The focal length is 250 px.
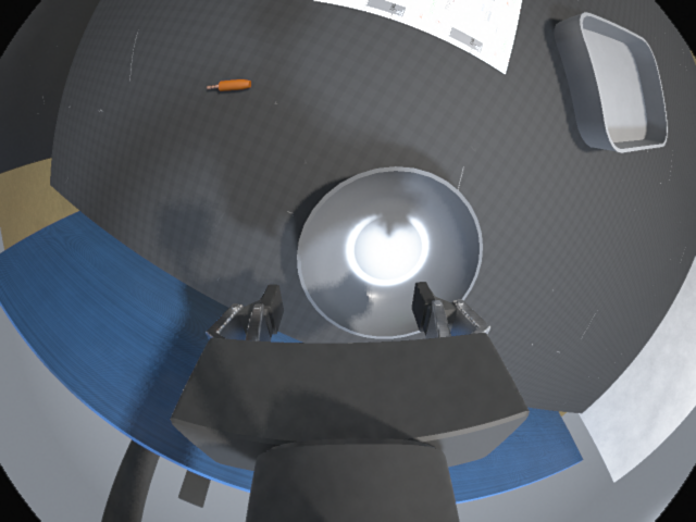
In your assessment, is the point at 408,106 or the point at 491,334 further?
the point at 491,334

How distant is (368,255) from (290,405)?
168 mm

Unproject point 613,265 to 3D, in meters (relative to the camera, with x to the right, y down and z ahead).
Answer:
(0.426, 0.008, 0.237)

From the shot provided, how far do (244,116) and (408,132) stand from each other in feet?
0.46

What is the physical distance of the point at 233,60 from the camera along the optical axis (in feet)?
0.50

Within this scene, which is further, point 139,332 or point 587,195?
point 139,332

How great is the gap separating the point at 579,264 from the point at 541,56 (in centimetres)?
26.2

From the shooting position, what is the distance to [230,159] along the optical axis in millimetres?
192

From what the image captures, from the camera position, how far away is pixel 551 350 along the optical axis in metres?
0.31

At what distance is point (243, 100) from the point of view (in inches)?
6.68

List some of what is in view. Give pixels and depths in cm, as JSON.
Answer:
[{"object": "plug", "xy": [232, 85], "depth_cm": 15.5}, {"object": "bowl", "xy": [387, 249], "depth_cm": 22.5}]

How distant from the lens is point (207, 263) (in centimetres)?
23.6

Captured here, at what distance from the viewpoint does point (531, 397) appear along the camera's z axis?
14.57 inches

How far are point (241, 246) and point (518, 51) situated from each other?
336 mm

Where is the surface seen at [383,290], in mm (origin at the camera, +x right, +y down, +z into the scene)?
(35, 29, 243)

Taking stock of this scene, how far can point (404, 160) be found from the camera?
0.19 m

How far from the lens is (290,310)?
260 mm

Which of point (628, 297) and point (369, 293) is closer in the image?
point (369, 293)
